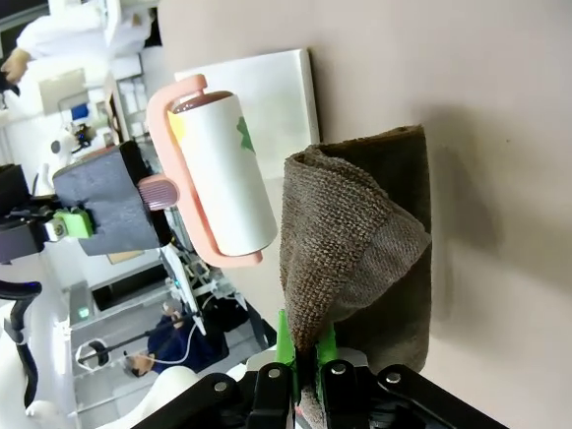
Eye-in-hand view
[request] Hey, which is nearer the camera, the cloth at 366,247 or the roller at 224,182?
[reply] The closer one is the cloth.
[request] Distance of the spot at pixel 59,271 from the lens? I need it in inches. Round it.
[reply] It's roughly 194 inches from the lens.
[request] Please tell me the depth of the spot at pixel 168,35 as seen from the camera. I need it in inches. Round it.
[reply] About 23 inches from the camera.
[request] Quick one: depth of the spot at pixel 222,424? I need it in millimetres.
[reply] The camera is 89 millimetres from the spot at pixel 222,424.
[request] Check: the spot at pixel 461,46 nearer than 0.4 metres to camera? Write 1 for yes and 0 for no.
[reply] 1
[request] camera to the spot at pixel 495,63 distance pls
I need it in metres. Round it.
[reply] Looks like 0.15 metres.
